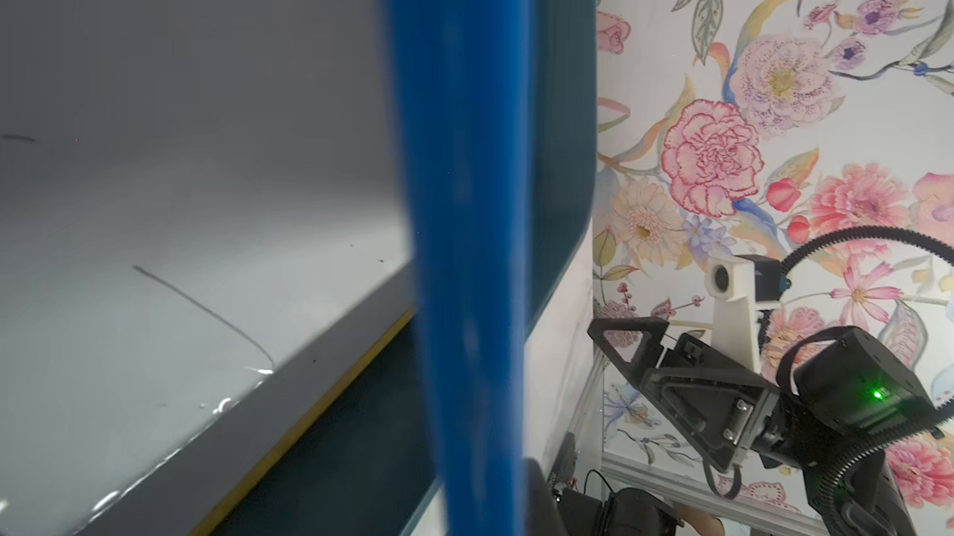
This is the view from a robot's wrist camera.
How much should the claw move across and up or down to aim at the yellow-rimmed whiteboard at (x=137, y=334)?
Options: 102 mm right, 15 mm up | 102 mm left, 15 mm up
102 mm left, 15 mm up
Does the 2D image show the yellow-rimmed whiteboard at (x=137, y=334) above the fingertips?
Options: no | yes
yes
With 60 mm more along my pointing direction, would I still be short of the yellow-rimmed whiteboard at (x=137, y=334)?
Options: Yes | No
No
